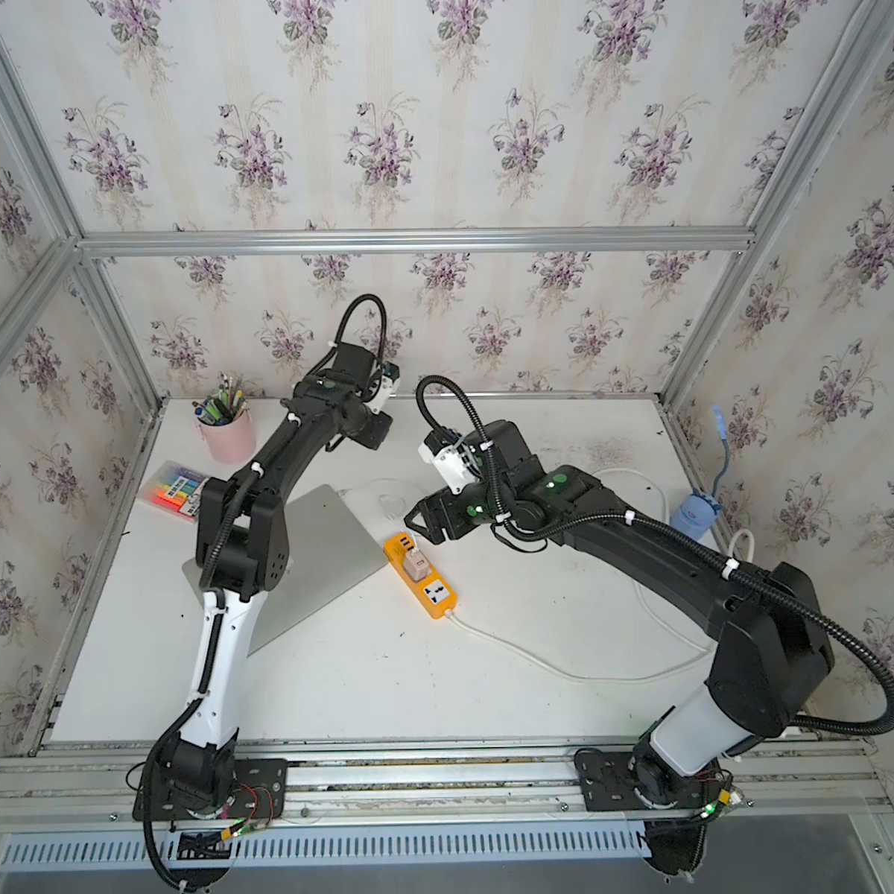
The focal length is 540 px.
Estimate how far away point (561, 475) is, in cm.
61.5
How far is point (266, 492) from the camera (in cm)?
61.0
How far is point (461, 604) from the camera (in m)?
0.914
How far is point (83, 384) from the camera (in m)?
1.008
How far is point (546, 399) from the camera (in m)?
1.247
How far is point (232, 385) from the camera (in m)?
1.035
